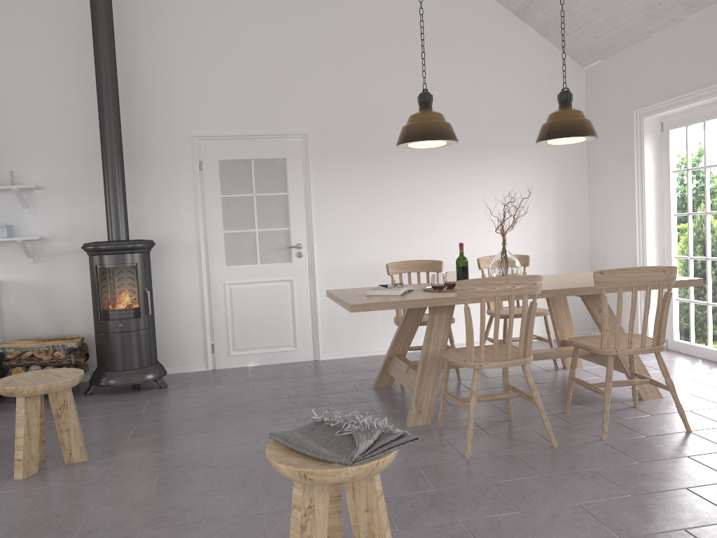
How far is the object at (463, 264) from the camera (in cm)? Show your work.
Edges: (461, 242), (462, 279)
True size: about 24.7 cm
Size in the image = sqrt((462 - 461)^2 + (279 - 242)^2) = 37 px
Focal length: about 620 px
Distance = focal length * true size / size in the image = 620 * 24.7 / 37 = 413.9 cm
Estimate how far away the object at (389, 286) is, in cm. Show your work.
Edges: (378, 287), (403, 285)
True size: about 16.5 cm
Size in the image = sqrt((403 - 378)^2 + (287 - 285)^2) = 25 px
Distance = focal length * true size / size in the image = 620 * 16.5 / 25 = 409.2 cm
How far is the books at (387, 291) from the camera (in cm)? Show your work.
Edges: (366, 291), (413, 290)
True size: about 30.6 cm
Size in the image = sqrt((413 - 366)^2 + (291 - 290)^2) = 47 px
Distance = focal length * true size / size in the image = 620 * 30.6 / 47 = 403.7 cm
